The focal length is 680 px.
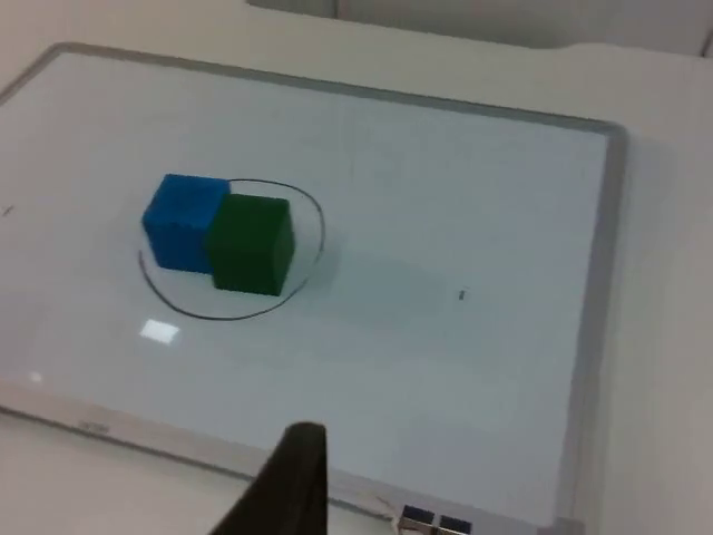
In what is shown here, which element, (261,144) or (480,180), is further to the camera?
(261,144)

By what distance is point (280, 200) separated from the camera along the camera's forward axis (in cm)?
48.1

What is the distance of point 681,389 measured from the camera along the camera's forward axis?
43.3cm

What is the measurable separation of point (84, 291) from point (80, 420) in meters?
0.112

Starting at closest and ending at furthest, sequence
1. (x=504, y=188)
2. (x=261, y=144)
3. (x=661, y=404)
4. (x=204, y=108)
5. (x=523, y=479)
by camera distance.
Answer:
(x=523, y=479), (x=661, y=404), (x=504, y=188), (x=261, y=144), (x=204, y=108)

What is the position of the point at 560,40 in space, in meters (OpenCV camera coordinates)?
(0.218, -0.262, 0.729)

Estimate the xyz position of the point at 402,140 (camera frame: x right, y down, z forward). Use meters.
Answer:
(0.042, -0.129, 0.601)

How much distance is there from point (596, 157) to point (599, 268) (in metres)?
0.125

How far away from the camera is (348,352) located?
45.7 cm

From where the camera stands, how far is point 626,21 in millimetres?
689

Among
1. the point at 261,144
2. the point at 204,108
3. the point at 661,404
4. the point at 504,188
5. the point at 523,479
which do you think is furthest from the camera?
the point at 204,108

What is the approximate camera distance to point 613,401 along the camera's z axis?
42.9cm

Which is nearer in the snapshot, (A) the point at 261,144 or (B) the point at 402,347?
(B) the point at 402,347

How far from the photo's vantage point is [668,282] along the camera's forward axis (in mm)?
489

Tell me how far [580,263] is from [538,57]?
0.921ft

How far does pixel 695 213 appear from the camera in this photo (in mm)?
532

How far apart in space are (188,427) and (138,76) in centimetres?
41.6

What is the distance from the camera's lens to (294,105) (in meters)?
0.644

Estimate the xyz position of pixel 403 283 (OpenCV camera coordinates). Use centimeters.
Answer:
(3.5, -0.2, 49.4)

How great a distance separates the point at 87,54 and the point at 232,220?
37.6 cm

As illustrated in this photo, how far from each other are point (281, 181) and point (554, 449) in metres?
0.309

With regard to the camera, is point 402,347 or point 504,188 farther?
point 504,188

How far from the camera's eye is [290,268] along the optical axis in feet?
1.668
